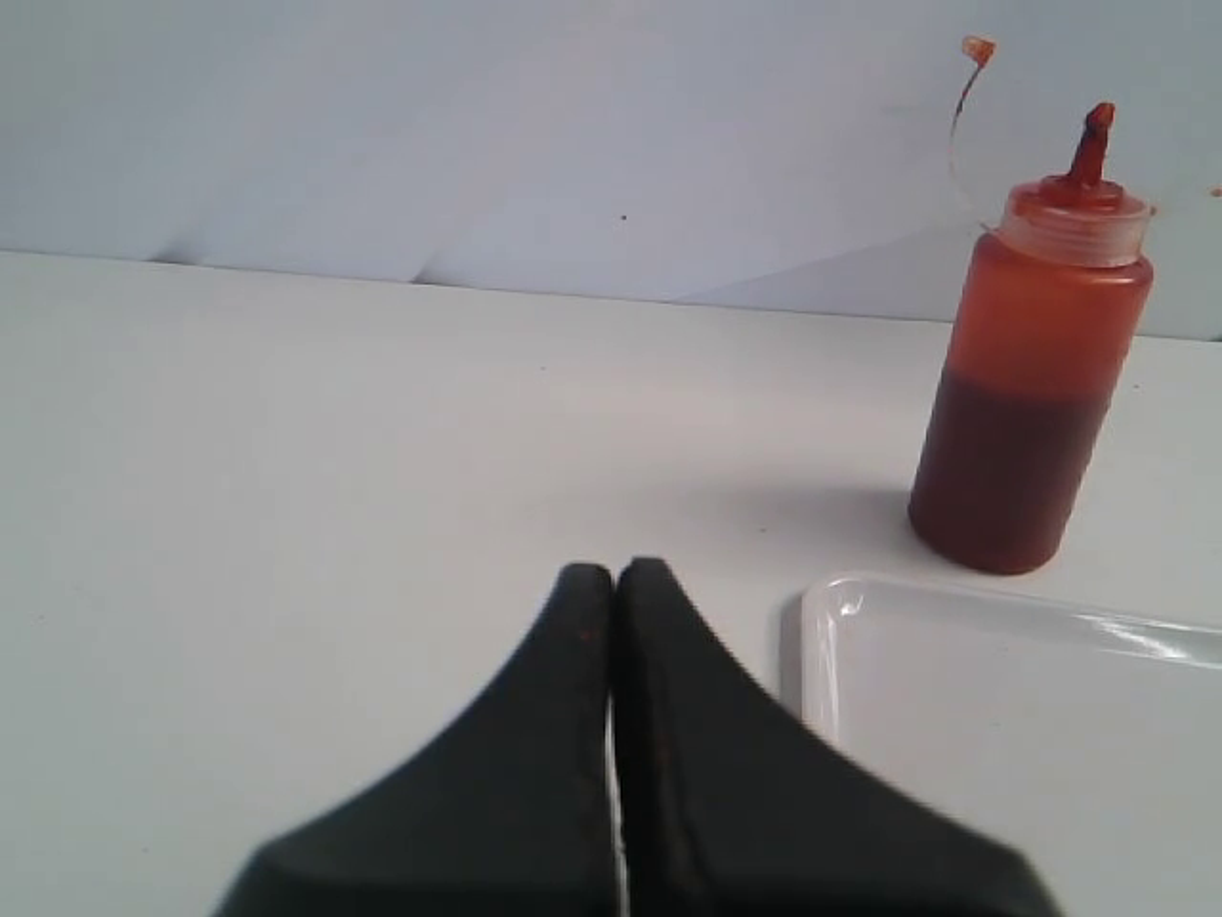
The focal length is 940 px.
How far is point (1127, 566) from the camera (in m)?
0.451
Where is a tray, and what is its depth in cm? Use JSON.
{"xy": [842, 619], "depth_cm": 40.7}
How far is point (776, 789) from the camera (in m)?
0.068
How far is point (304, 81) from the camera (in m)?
0.627
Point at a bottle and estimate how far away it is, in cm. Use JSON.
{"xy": [1026, 375], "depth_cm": 39.3}
